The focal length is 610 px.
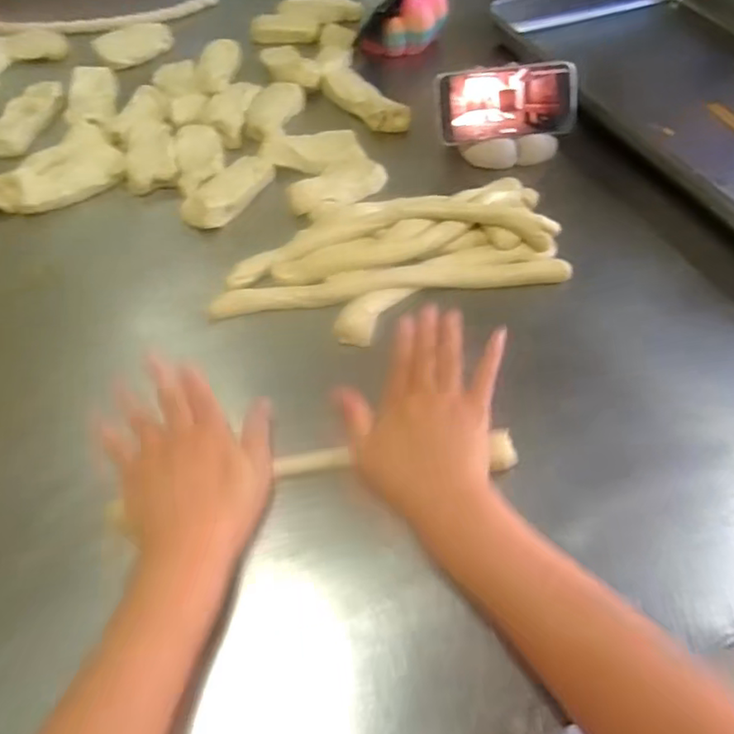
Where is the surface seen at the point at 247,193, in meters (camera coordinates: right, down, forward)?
(-0.121, -0.178, 0.603)

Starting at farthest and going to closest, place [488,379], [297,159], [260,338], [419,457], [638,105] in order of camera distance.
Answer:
[638,105], [260,338], [297,159], [488,379], [419,457]

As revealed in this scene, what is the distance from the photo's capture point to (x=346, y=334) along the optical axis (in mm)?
507

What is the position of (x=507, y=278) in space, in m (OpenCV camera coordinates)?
(0.127, -0.082, 0.547)

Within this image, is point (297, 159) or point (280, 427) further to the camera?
point (280, 427)

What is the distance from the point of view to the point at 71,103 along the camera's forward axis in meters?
0.67

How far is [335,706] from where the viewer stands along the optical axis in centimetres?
40.3

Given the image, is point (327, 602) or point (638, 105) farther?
point (638, 105)

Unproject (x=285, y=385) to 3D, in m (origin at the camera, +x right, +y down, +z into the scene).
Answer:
(-0.093, 0.017, 0.711)

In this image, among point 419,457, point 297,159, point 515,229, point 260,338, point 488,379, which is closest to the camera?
point 419,457

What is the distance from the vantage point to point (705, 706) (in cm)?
30.9

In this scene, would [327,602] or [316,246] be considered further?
[316,246]

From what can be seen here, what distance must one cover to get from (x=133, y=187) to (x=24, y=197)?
0.334 feet

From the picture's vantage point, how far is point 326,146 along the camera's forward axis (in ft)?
2.10

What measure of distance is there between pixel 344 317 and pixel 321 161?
21.8 cm

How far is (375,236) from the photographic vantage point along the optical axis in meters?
0.56

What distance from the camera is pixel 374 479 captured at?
422mm

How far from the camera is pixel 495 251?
0.55 m

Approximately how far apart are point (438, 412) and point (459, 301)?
14.3 centimetres

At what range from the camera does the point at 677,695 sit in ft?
1.03

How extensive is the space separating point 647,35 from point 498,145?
2.455ft

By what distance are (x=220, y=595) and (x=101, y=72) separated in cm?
62.7

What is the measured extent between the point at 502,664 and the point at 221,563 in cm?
18.0
